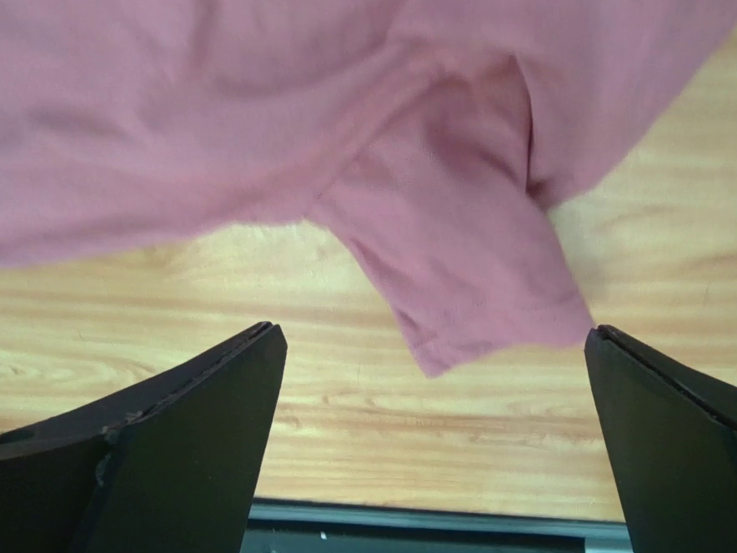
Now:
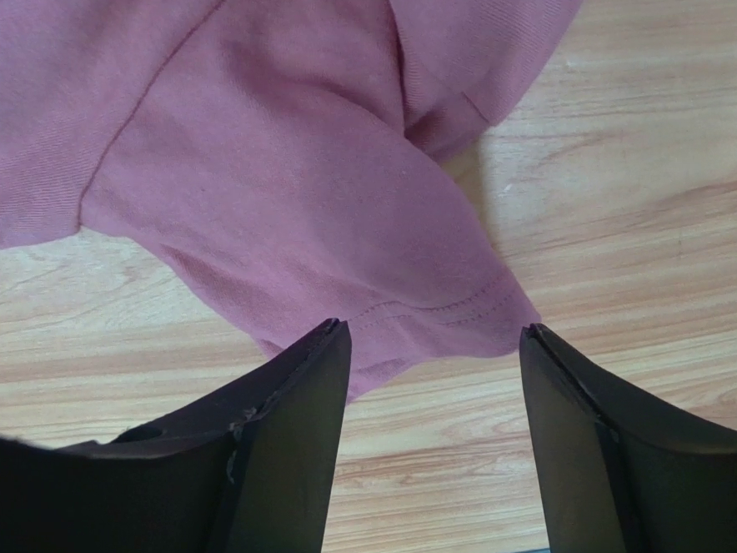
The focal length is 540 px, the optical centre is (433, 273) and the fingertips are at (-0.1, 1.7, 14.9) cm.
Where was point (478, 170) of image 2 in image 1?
[568, 221]
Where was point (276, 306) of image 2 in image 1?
[417, 290]
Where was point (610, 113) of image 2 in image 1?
[665, 195]
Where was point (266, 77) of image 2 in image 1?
[445, 145]
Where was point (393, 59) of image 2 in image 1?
[525, 144]
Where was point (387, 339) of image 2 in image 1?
[485, 325]
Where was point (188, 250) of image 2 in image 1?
[370, 245]
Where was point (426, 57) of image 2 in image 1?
[546, 145]
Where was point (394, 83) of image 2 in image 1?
[524, 159]
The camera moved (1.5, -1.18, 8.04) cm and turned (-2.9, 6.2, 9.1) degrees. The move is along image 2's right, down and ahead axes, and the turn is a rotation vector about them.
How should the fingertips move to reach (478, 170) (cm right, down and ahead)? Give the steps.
In image 1: (568, 221)
Lens distortion: small
Without the rotation = (568, 221) rotated by (2.9, -6.2, -9.1) degrees = (496, 179)
Disparity in x = 496 - 478 = 18 px
Pixels from centre = 496 - 433 = 63 px
Depth = (focal length * move right - pixels from centre * move ahead) / disparity = (540 * 1.5 - 63 * 8.04) / 18 = (810 - 506.52) / 18 = 303.48 / 18 = 16.9 cm
Right of the camera = (x - centre x) * depth / focal length = (478 - 433) * 16.9 / 540 = 1.4 cm
Down from the camera = (y - centre y) * depth / focal length = (170 - 273) * 16.9 / 540 = -3.2 cm
Offset = (right, down, depth) - fingertips = (1.4, -3.2, 16.9) - (-0.1, 1.7, 14.9) = (1.5, -4.9, 2.0) cm
Between the fingers? no
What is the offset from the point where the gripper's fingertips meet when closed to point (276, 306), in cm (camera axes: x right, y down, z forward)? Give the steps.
In image 1: (417, 290)
Lens distortion: small
Without the rotation = (417, 290) rotated by (2.9, -6.2, -9.1) degrees = (359, 270)
Disparity in x = 359 - 276 = 83 px
Pixels from centre = 359 - 433 = -74 px
Depth = (focal length * move right - pixels from centre * move ahead) / disparity = (540 * 1.5 - (-74) * 8.04) / 83 = (810 - (-594.96)) / 83 = 1404.96 / 83 = 16.9 cm
Right of the camera = (x - centre x) * depth / focal length = (276 - 433) * 16.9 / 540 = -4.9 cm
Down from the camera = (y - centre y) * depth / focal length = (306 - 273) * 16.9 / 540 = 1.0 cm
Offset = (right, down, depth) - fingertips = (-4.9, 1.0, 16.9) - (-0.1, 1.7, 14.9) = (-4.8, -0.7, 2.0) cm
Between the fingers? no
